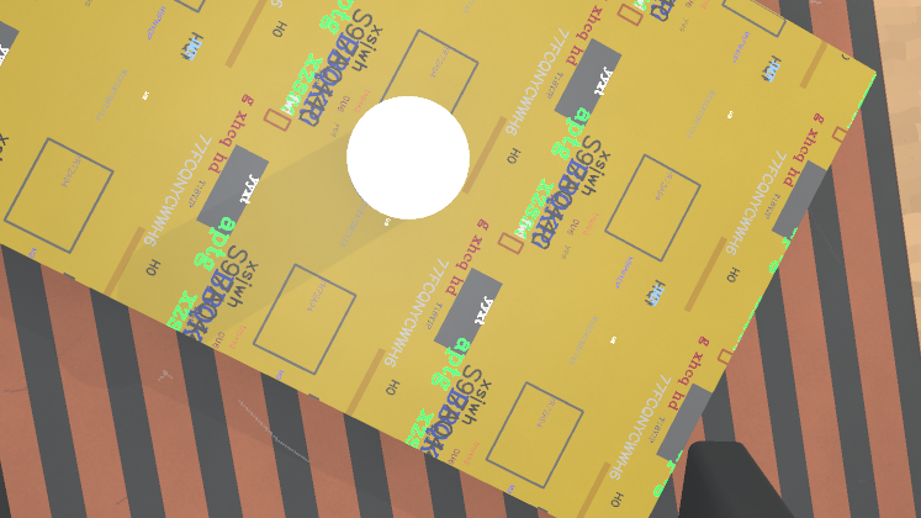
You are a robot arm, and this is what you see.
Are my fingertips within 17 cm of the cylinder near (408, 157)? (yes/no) yes
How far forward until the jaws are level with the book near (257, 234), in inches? 5.4 in
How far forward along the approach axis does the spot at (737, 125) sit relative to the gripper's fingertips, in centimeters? 16.2 cm
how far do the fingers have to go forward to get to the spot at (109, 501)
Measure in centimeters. 12.2 cm
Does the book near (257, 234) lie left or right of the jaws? left
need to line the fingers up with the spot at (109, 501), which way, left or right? left
